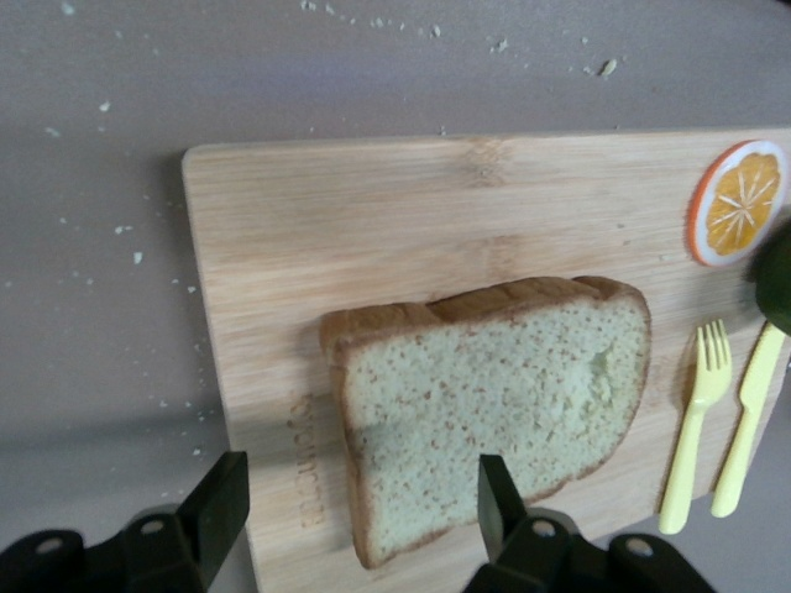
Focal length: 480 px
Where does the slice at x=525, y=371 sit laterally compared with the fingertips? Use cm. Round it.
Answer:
6 centimeters right
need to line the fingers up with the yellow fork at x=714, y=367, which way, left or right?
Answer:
right
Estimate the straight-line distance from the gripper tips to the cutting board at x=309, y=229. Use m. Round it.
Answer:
roughly 0.08 meters
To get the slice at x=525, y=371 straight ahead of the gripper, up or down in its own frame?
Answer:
up
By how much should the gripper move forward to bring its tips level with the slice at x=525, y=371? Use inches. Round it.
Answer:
roughly 1 inch
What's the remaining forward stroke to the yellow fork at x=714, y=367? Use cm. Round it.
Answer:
roughly 8 centimeters
